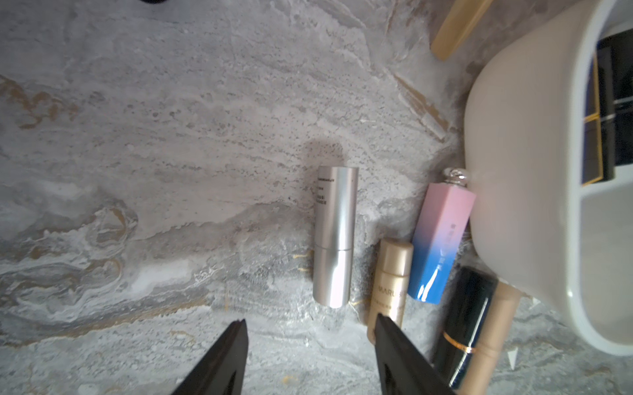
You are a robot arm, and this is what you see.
- the silver lipstick at pixel (333,236) camera range: 4.6 in
- depth offset the spot at (156,282) relative to the spot at (232,366): 2.0 in
- the spot at (445,41) depth (from camera): 4.8 in
- measured depth of the spot at (145,153): 4.6 in
- camera depth of the spot at (398,297): 5.2 in
